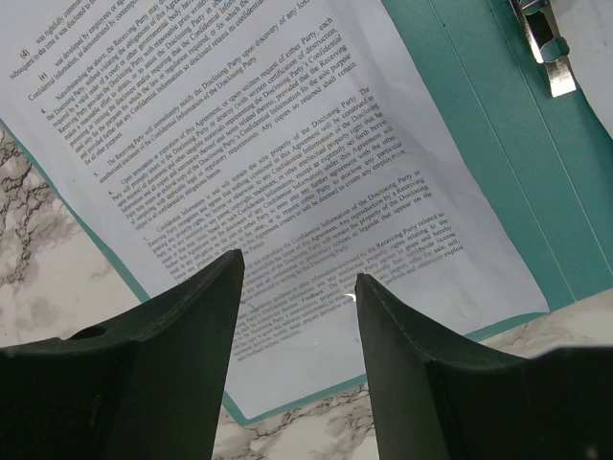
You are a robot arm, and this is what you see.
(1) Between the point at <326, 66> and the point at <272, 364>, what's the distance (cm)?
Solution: approximately 18 cm
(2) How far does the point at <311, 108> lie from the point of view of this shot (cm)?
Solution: approximately 19 cm
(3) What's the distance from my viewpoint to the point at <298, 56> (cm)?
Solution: approximately 18 cm
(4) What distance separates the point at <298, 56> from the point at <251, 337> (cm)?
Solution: approximately 17 cm
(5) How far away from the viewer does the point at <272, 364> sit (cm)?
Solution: approximately 25 cm
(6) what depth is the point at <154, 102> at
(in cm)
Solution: approximately 20 cm
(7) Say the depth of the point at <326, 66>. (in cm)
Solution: approximately 18 cm
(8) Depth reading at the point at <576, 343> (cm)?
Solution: approximately 21 cm
